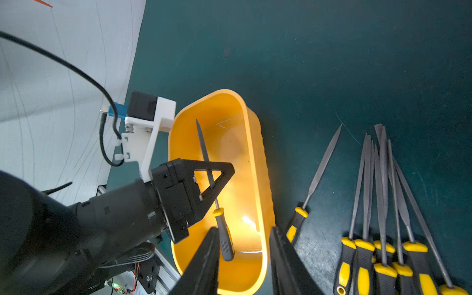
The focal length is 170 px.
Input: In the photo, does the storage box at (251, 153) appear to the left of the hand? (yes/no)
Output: No
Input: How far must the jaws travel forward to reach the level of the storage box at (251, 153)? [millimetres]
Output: Approximately 117 mm
